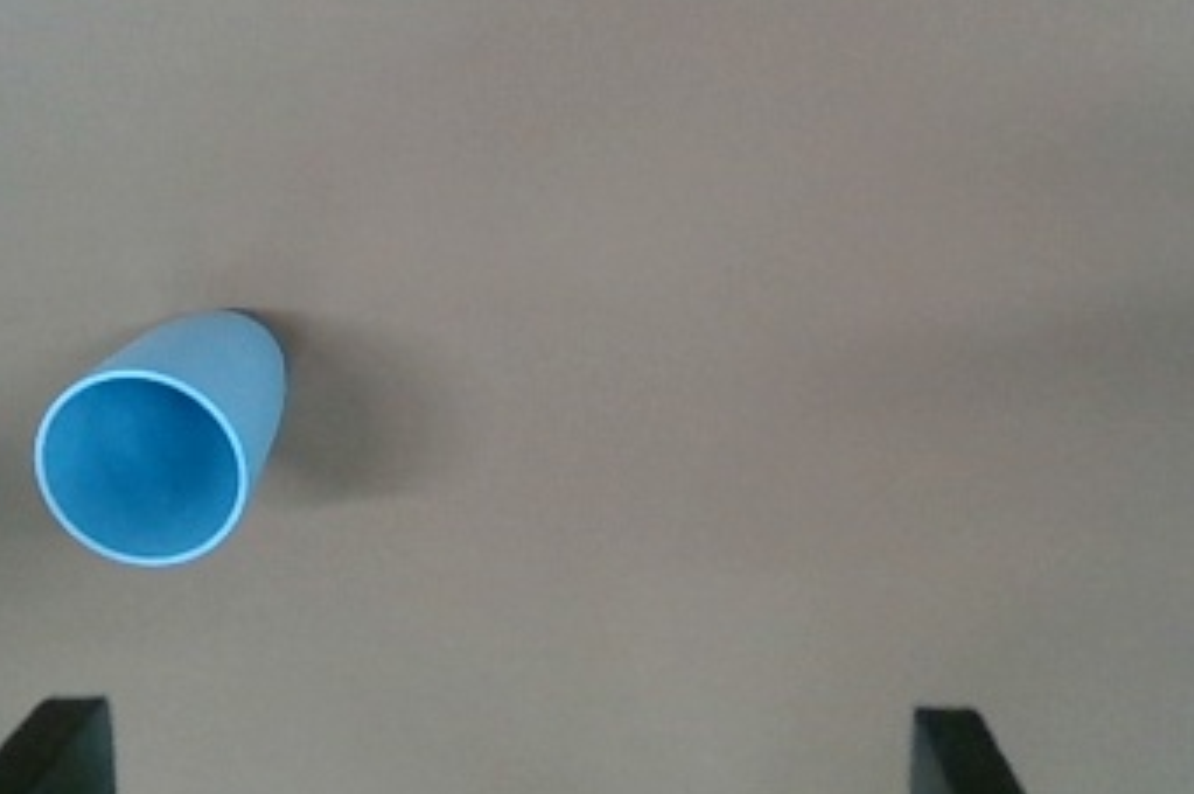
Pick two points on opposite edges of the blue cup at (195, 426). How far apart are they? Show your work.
Actual span ≈ 10.3 cm
Endpoints: (64, 523), (282, 364)
Span in pixels = √((282 − 64)² + (523 − 364)²) = 270 px
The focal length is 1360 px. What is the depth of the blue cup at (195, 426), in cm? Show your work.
Distance = focal length × actual span ÷ span in pixels = 1360 × 10.3 ÷ 270 = 51.9 cm
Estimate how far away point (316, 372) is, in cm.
58.9
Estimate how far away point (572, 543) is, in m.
0.609
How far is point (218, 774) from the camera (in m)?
0.650
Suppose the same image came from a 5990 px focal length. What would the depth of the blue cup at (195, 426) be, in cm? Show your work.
Distance = focal length × actual span ÷ span in pixels = 5990 × 10.3 ÷ 270 = 228.5 cm
